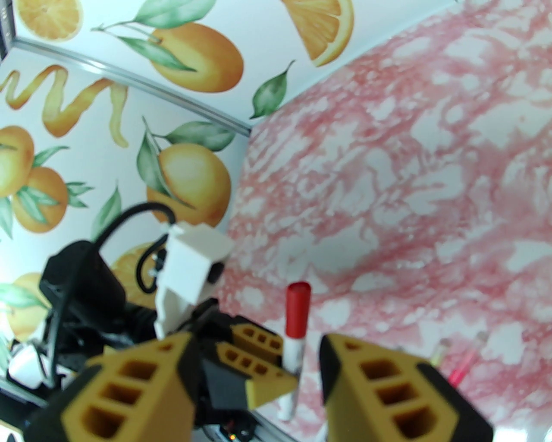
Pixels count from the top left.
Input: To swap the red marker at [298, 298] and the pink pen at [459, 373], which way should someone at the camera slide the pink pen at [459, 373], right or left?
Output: left
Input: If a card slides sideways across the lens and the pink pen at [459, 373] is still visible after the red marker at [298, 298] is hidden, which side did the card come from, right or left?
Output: left
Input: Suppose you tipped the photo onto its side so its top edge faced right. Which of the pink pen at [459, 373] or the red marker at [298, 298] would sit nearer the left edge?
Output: the pink pen
